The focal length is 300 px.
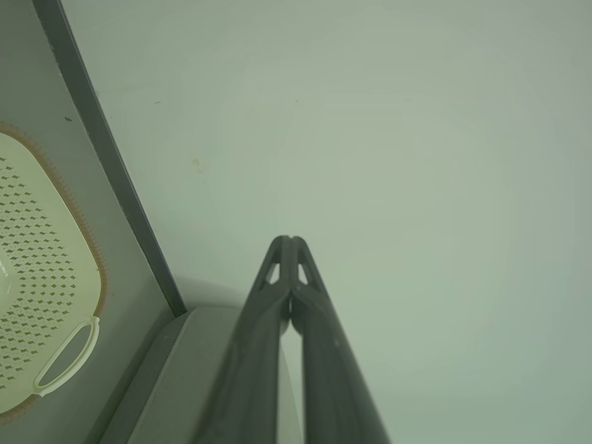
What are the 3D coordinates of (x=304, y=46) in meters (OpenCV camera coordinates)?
(0.010, -0.205, 0.358)

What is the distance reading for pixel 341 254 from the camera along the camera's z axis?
464 mm

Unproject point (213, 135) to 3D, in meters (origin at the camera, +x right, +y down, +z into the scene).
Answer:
(-0.117, -0.123, 0.430)

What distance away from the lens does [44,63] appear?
0.391m

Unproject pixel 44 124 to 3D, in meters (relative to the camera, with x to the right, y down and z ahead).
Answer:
(-0.337, -0.132, 0.384)

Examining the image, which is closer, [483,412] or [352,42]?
[352,42]

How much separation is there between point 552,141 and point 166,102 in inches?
19.19

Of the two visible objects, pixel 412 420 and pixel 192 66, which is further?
pixel 412 420

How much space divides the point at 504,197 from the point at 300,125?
27.2 centimetres

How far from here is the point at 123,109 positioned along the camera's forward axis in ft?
1.454

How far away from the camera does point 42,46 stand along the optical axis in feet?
1.281

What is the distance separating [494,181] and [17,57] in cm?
61.4

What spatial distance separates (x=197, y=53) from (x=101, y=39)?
0.148 m

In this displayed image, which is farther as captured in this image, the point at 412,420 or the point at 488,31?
the point at 412,420

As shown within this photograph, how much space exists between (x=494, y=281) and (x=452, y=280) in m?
0.056

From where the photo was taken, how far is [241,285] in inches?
21.31

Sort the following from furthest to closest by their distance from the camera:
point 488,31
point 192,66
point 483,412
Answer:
1. point 483,412
2. point 192,66
3. point 488,31

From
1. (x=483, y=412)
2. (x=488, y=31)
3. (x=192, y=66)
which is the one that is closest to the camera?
(x=488, y=31)

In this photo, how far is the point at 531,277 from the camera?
1.357 feet

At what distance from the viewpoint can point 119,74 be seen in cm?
42.1

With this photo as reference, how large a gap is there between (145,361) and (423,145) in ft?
1.822

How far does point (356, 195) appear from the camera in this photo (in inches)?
16.51

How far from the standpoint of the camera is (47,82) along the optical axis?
0.394 meters
